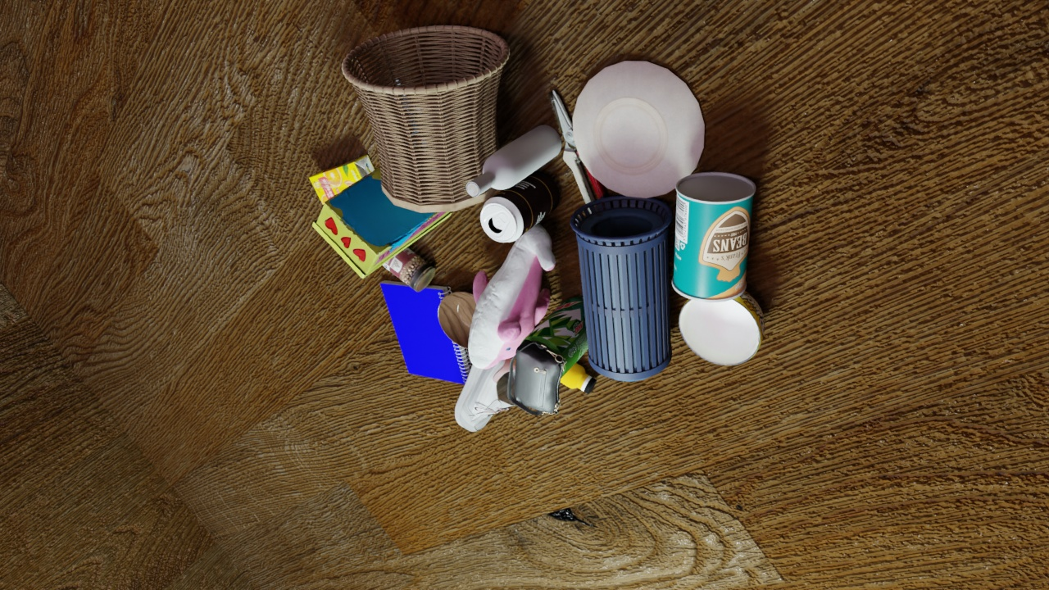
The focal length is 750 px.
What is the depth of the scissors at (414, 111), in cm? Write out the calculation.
Edge pixels: (381, 106), (458, 106)
Physical size parallel to the image plane ≈ 12.4 cm
Apparent size = 458 - 381 = 77 px
Depth = focal length * physical size / apparent size = 750 * 12.4 / 77 = 120.8 cm
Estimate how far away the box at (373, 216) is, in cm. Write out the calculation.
Edge pixels: (361, 278), (452, 212)
Physical size parallel to the image plane ≈ 17.9 cm
Apparent size = sqrt((452 - 361)^2 + (278 - 212)^2) = 112 px
Depth = focal length * physical size / apparent size = 750 * 17.9 / 112 = 119.9 cm
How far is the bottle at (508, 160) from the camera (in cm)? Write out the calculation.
Edge pixels: (467, 193), (558, 132)
Physical size parallel to the image plane ≈ 15.3 cm
Apparent size = sqrt((558 - 467)^2 + (193 - 132)^2) = 110 px
Depth = focal length * physical size / apparent size = 750 * 15.3 / 110 = 104.3 cm
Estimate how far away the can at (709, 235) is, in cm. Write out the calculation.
Edge pixels: (717, 171), (707, 299)
Physical size parallel to the image plane ≈ 17.0 cm
Apparent size = sqrt((717 - 707)^2 + (299 - 171)^2) = 128 px
Depth = focal length * physical size / apparent size = 750 * 17.0 / 128 = 99.6 cm
